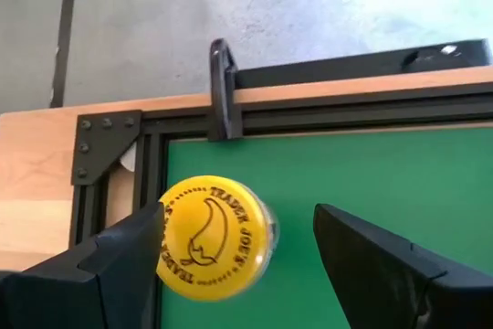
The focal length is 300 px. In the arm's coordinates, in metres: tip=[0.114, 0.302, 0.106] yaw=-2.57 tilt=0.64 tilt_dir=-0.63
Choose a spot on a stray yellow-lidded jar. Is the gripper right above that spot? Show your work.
Stray yellow-lidded jar: pixel (211, 238)
Going straight down, the gripper lands at: (234, 219)
Error right in the image ≈ -0.009 m
Error up in the image ≈ -0.007 m
Image right, in the arm's axes = (cos(yaw), sin(yaw)) = (cos(-2.57), sin(-2.57)) = (-0.841, -0.541)
Image up, in the arm's axes = (-sin(yaw), cos(yaw)) = (0.541, -0.841)
Move = error right · image right + error up · image up = -0.009 · (-0.841, -0.541) + (-0.007) · (0.541, -0.841) = (0.004, 0.011) m
New position = tip + move = (0.114, 0.302) + (0.004, 0.011) = (0.118, 0.313) m
Distance to move = √(0.004² + 0.011²) = 0.012 m
Lined up (within 0.02 m)? 0.012 < 0.02, so yes
